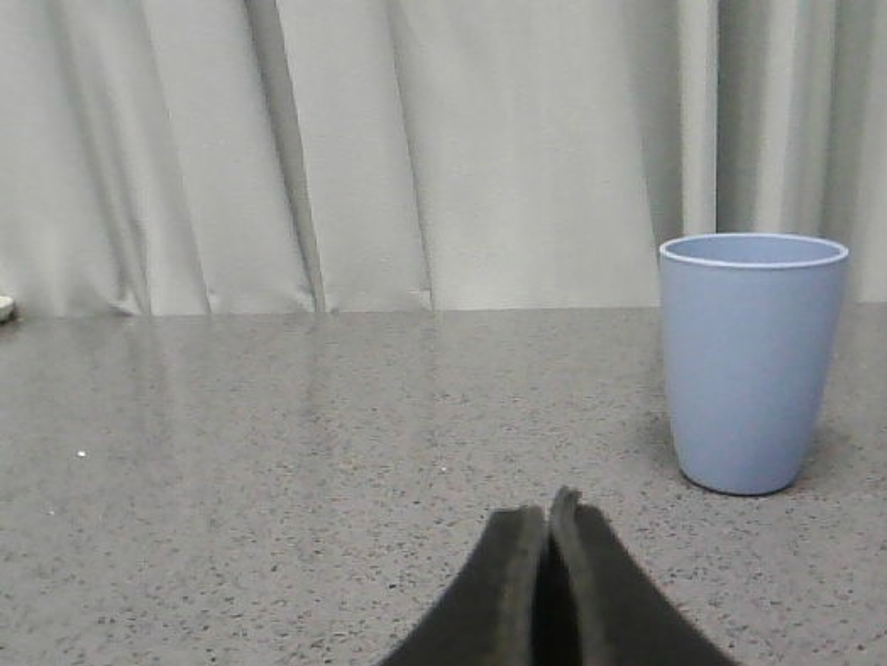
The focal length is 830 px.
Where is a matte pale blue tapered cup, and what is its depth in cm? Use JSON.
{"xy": [750, 300], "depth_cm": 32.6}
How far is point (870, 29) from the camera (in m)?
0.646
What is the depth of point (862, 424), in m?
0.449
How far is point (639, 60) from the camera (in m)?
0.623
